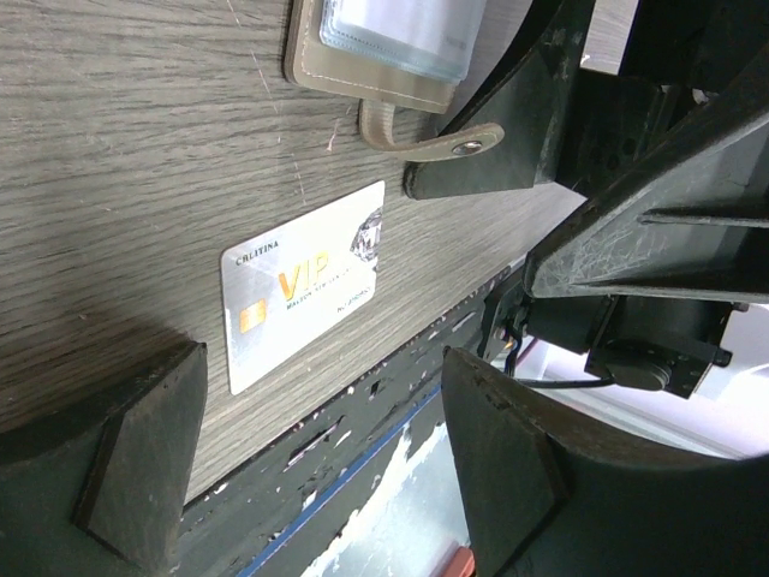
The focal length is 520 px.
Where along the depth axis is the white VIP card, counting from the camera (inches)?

roughly 7.0 in

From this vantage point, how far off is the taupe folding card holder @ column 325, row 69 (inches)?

roughly 5.7 in

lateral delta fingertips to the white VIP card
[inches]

0.3 in left

